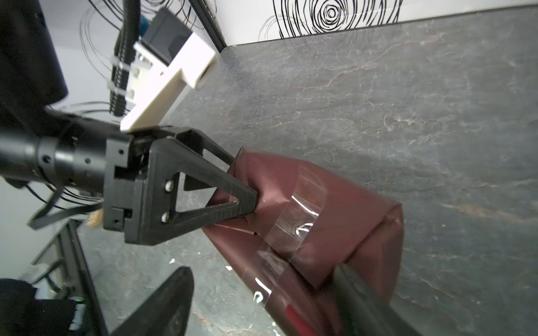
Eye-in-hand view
Query: How far laterally do the gripper fingers have to travel to be aligned with the paper @ (348, 221)? I need it in centimeters. No need to be exact.
Result: 5 to the right
Query: How should the TCP move vertically in its camera image, up or down, to point straight at the paper @ (348, 221)?
Result: up
Query: How far from the camera would you say the paper @ (348, 221) is? I need it in centimeters. No need to be exact.
Result: 11
